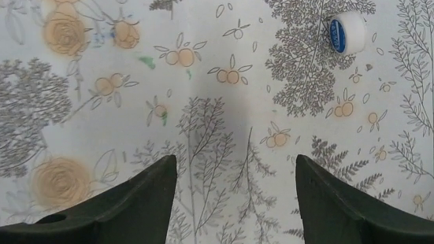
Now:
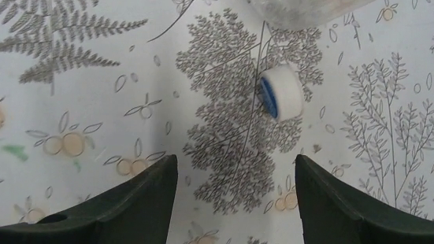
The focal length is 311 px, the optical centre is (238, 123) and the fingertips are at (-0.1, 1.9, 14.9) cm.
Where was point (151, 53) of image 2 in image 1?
out of view
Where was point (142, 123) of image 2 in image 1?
[235, 43]
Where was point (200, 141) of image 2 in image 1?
[278, 57]
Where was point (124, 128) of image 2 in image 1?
[222, 46]
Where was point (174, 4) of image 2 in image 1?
out of view
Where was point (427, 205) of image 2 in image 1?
out of view
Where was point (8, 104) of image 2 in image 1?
[142, 26]
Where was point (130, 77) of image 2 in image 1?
[227, 6]
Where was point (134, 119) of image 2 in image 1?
[229, 39]
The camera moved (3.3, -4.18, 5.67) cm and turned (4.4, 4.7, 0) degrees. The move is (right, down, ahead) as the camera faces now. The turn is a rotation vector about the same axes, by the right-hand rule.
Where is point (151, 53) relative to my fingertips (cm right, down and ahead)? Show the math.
Same point in image 1: out of view, so can't triangulate
Depth by eye ≈ 17.1 cm
Right of the camera = (x − centre x) × depth / focal length = (151 − 238) × 17.1 / 311 = -4.8 cm
Down from the camera = (y − centre y) × depth / focal length = (53 − 123) × 17.1 / 311 = -3.8 cm
From the fingertips = (right, down, depth) − fingertips = (-4.8, -3.8, 17.1) − (-0.1, 1.9, 14.9) = (-4.7, -5.7, 2.2) cm
Would the fingertips close on that exact spot? no
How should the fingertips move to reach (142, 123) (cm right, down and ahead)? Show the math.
Same point in image 1: (235, 43)
Lens distortion: small
Corrected for the turn = (235, 43) rotated by (-4.4, -4.7, 0) degrees = (210, 68)
Disparity in x = 210 − 142 = 68 px
Pixels from centre = 210 − 238 = -28 px
Depth = (focal length × move right − pixels from centre × move ahead) / disparity = (311 × 3.3 − (-28) × 5.67) / 68 = (1026.3 − (-158.76)) / 68 = 1185.06 / 68 = 17.4 cm
Right of the camera = (x − centre x) × depth / focal length = (142 − 238) × 17.4 / 311 = -5.4 cm
Down from the camera = (y − centre y) × depth / focal length = (123 − 123) × 17.4 / 311 = 0.0 cm
From the fingertips = (right, down, depth) − fingertips = (-5.4, 0.0, 17.4) − (-0.1, 1.9, 14.9) = (-5.3, -1.9, 2.5) cm
Would the fingertips close on that exact spot? no
